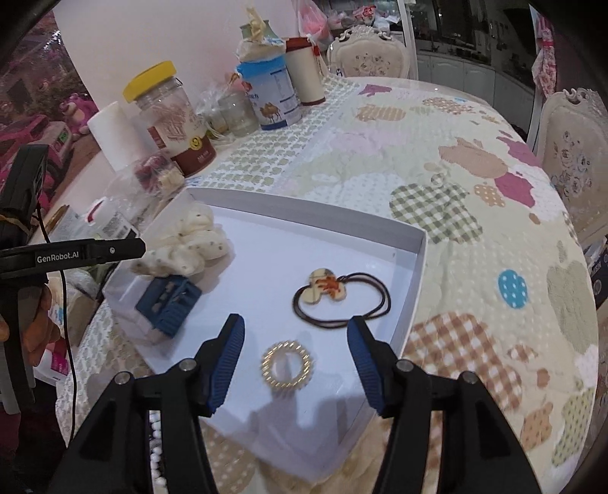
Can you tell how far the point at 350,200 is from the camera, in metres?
0.264 m
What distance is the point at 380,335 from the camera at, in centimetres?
16.7 cm
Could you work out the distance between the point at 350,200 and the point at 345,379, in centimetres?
19.6 cm
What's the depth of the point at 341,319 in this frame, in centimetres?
18.2 cm
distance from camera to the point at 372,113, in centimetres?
40.4 cm
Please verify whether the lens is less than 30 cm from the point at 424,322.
yes
